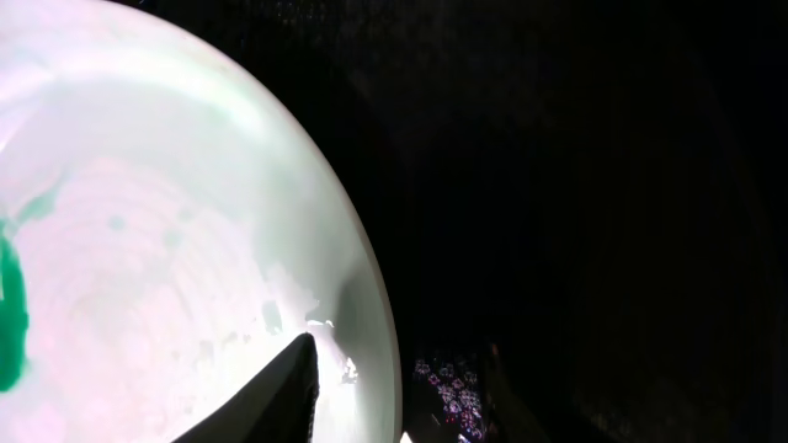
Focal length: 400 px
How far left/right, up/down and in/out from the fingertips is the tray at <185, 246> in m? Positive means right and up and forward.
-0.061, 0.014, 0.032
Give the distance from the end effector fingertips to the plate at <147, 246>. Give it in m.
0.083
